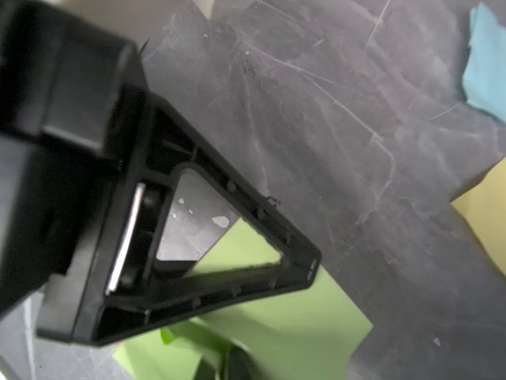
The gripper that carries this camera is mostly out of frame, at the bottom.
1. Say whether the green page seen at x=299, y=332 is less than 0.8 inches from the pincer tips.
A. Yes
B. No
B
